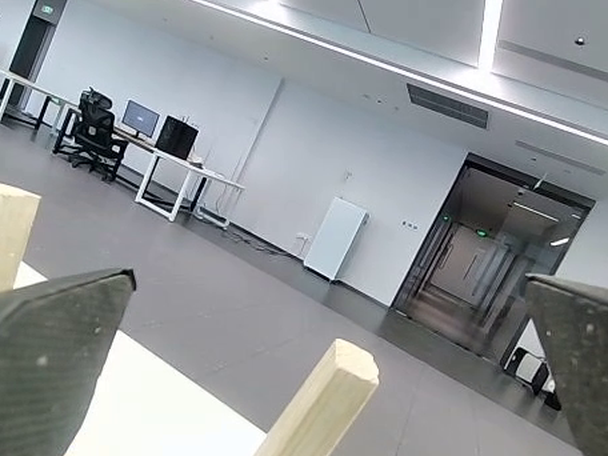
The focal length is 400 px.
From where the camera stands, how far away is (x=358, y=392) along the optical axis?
0.16 meters

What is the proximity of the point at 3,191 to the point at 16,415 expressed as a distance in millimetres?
140

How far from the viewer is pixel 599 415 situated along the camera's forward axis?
71 mm

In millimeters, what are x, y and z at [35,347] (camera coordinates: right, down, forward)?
(-48, 21, 75)

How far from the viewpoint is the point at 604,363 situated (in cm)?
7.0

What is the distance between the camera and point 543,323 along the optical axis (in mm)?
87

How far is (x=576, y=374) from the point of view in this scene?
0.252 feet

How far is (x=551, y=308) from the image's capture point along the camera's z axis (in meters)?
0.08

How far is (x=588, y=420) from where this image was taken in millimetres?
73

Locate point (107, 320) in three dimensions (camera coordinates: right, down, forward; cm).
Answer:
(-4.4, 2.1, 9.3)

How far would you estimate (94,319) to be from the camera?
0.291 ft

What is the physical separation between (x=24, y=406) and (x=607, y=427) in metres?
0.11

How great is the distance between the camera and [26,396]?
2.88 inches

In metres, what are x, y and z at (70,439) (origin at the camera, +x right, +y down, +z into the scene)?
(-0.049, 0.045, 0.086)
